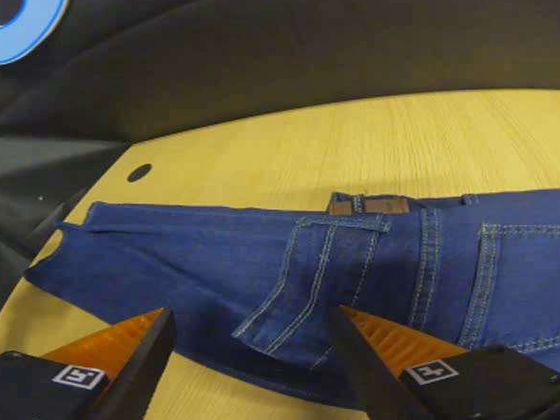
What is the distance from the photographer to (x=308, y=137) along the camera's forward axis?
1.206 feet

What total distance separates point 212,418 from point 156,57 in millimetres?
460

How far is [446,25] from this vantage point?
0.252m

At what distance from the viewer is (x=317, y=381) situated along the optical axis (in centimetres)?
16.0

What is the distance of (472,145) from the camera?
0.264 metres

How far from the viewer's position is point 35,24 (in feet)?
0.799

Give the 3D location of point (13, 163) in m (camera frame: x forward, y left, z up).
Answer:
(0.477, 0.587, 0.113)

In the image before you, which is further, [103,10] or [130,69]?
[130,69]

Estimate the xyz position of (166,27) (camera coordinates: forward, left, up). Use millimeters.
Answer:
(296, 134, 259)

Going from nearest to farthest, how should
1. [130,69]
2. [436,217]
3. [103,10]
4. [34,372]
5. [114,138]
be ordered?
[34,372] < [436,217] < [103,10] < [130,69] < [114,138]

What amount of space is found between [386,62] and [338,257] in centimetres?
29.2

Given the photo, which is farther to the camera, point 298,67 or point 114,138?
point 114,138

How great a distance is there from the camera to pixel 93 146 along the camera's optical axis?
0.503m

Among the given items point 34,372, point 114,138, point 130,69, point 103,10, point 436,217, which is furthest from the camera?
point 114,138

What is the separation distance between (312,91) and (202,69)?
156mm

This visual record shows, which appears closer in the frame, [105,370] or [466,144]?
[105,370]

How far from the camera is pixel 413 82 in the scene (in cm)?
34.2

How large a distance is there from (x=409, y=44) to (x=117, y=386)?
16.33 inches

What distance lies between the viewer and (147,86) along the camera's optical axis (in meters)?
0.396

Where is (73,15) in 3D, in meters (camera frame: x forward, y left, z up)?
(0.255, 0.268, 0.298)

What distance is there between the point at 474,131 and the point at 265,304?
0.962 ft

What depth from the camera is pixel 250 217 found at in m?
0.278

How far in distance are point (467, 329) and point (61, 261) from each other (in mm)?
463
